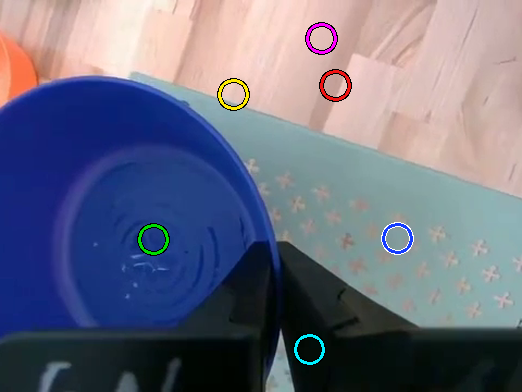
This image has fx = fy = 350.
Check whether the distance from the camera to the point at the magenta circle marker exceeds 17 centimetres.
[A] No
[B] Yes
[B]
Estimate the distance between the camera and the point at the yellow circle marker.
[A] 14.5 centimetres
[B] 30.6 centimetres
[B]
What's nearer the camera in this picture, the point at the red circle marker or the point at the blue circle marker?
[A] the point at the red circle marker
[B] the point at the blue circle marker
[B]
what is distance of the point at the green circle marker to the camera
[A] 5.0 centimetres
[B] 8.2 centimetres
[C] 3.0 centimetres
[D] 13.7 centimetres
[D]
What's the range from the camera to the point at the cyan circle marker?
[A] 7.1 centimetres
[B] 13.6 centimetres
[A]
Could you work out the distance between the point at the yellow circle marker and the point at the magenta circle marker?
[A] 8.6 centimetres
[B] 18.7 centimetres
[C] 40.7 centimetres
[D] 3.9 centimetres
[A]
